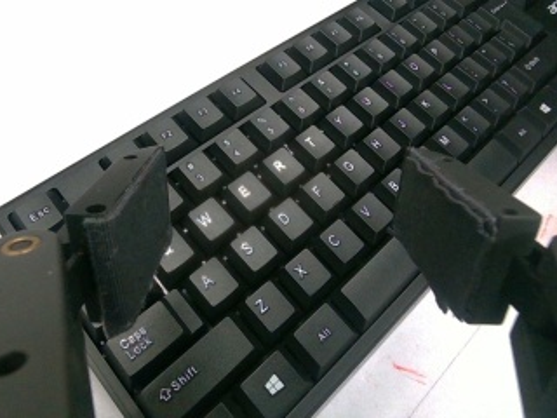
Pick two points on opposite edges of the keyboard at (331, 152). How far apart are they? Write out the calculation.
Real size: about 12.8 cm
Edges: (271, 51), (417, 296)
Apparent size = sqrt((417 - 271)^2 + (296 - 51)^2) = 285 px
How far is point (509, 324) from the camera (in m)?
0.156
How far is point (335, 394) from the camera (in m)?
0.138
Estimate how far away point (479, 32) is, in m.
0.205
